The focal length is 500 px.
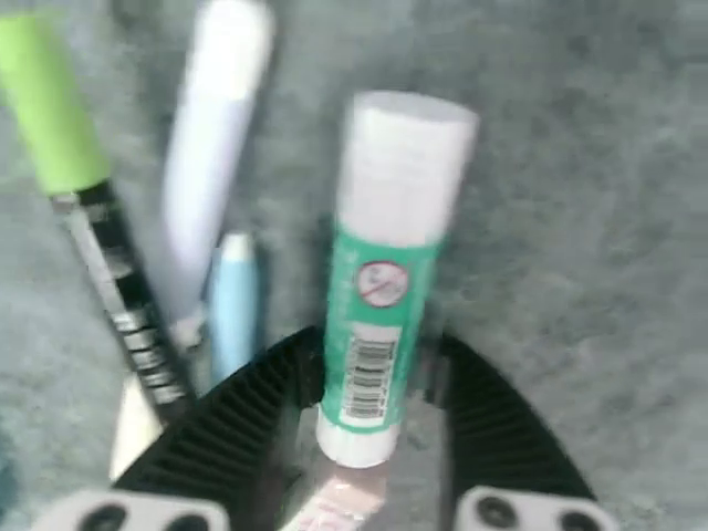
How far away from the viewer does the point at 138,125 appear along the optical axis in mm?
98

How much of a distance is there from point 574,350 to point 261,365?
7.3cm

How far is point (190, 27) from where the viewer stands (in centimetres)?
8.9

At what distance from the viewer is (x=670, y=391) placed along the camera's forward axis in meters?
0.123

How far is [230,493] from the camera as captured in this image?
0.261 feet

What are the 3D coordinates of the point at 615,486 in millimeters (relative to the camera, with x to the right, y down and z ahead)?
(71, 63, 142)

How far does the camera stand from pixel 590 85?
0.089m

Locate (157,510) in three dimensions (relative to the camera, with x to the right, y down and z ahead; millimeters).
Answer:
(-29, 35, 71)

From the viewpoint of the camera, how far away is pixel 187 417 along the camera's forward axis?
0.092 metres

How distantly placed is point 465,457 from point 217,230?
2.65 inches

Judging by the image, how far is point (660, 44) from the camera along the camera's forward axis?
8.6 centimetres

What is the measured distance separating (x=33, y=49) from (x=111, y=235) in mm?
31

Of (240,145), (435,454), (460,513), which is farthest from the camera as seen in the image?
(435,454)

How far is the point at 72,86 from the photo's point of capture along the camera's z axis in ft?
0.260

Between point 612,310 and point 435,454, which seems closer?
point 612,310

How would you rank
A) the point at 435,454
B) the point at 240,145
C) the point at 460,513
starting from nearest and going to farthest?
the point at 460,513, the point at 240,145, the point at 435,454

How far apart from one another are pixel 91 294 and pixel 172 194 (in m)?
0.037

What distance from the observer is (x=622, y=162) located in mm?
96

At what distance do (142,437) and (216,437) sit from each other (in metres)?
0.054

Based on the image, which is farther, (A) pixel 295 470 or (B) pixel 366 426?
(A) pixel 295 470

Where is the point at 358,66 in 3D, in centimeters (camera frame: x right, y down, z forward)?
(-0.1, -3.6, 9.0)
